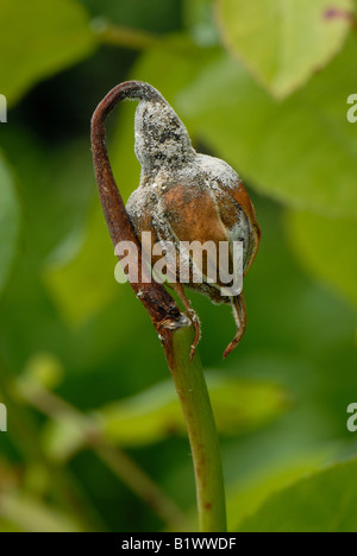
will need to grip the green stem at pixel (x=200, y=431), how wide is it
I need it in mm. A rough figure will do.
3
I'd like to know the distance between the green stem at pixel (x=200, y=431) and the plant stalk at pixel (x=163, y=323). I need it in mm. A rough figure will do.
15
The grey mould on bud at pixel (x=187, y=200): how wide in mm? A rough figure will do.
14
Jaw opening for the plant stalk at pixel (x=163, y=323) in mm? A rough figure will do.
4
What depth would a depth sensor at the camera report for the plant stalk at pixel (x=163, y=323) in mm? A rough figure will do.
146
